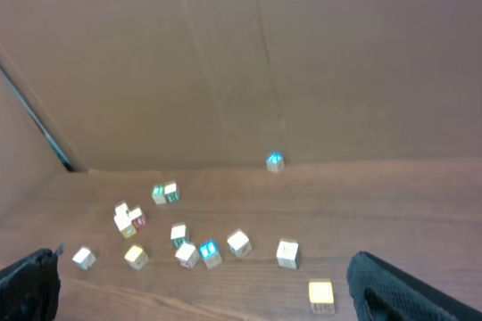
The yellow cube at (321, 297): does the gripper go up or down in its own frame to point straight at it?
The gripper should go down.
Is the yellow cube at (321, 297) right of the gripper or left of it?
My answer: right.
